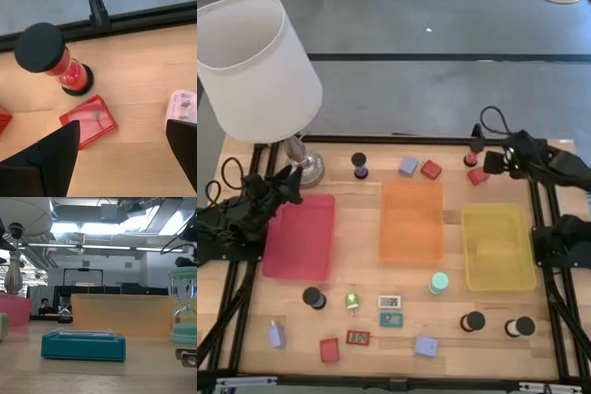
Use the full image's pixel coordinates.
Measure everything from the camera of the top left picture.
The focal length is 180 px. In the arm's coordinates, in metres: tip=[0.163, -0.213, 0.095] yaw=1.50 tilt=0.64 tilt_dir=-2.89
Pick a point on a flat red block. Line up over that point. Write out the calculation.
Flat red block: pixel (88, 121)
Where the gripper would land: (137, 134)
Gap right in the image ≈ -0.053 m
Gap up in the image ≈ 0.014 m
Image right, in the arm's axes = (cos(yaw), sin(yaw)) = (cos(1.50), sin(1.50)) = (0.071, 0.997)
Image up, in the arm's axes = (-sin(yaw), cos(yaw)) = (-0.997, 0.071)
Move = gap right × image right + gap up × image up = -0.053 × (0.071, 0.997) + 0.014 × (-0.997, 0.071) = (-0.018, -0.052) m
Goal = tip + move = (0.163, -0.213) + (-0.018, -0.052) = (0.145, -0.265) m
Length of the move = √((-0.018)² + (-0.052)²) = 0.055 m
Already lined up (within 0.02 m)? 0.055 ≥ 0.02, so no
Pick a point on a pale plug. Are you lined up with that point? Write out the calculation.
Pale plug: pixel (183, 107)
Where the gripper would land: (137, 134)
Gap right in the image ≈ 0.048 m
Gap up in the image ≈ 0.024 m
Image right, in the arm's axes = (cos(yaw), sin(yaw)) = (cos(1.50), sin(1.50)) = (0.071, 0.997)
Image up, in the arm's axes = (-sin(yaw), cos(yaw)) = (-0.997, 0.071)
Move = gap right × image right + gap up × image up = 0.048 × (0.071, 0.997) + 0.024 × (-0.997, 0.071) = (-0.021, 0.050) m
Goal = tip + move = (0.163, -0.213) + (-0.021, 0.050) = (0.142, -0.163) m
Length of the move = √((-0.021)² + 0.050²) = 0.054 m
Lined up (within 0.02 m)? 0.054 ≥ 0.02, so no
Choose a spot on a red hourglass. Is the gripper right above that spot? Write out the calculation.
Red hourglass: pixel (53, 60)
Where the gripper would land: (137, 134)
Gap right in the image ≈ -0.059 m
Gap up in the image ≈ 0.056 m
Image right, in the arm's axes = (cos(yaw), sin(yaw)) = (cos(1.50), sin(1.50)) = (0.071, 0.997)
Image up, in the arm's axes = (-sin(yaw), cos(yaw)) = (-0.997, 0.071)
Move = gap right × image right + gap up × image up = -0.059 × (0.071, 0.997) + 0.056 × (-0.997, 0.071) = (-0.060, -0.055) m
Goal = tip + move = (0.163, -0.213) + (-0.060, -0.055) = (0.103, -0.268) m
Length of the move = √((-0.060)² + (-0.055)²) = 0.081 m
Lined up (within 0.02 m)? 0.081 ≥ 0.02, so no
